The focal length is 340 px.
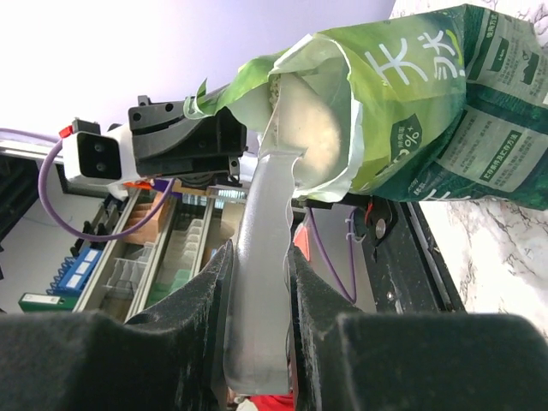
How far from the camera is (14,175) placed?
2926mm

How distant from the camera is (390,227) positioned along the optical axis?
1.575 ft

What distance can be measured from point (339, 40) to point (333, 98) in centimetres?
3.0

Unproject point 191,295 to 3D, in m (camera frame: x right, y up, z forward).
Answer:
(-0.023, -0.024, 0.090)

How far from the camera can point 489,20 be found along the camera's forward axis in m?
0.22

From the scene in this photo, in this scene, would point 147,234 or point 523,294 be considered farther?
point 147,234

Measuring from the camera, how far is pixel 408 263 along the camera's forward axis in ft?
1.40

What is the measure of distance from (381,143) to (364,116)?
0.02 m

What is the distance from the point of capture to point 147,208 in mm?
2765

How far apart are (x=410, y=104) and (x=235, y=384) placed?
17.0 centimetres

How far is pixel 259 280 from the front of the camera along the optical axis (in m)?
0.12

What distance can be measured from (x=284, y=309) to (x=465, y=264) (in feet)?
0.91

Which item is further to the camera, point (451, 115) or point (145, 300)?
point (145, 300)

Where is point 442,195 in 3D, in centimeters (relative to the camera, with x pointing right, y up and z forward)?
(13.5, 0.9, 27.2)

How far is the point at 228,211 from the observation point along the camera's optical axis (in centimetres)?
301.2

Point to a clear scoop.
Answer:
[261,222]

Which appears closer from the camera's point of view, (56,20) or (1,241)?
(56,20)

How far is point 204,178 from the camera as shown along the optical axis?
1.206ft
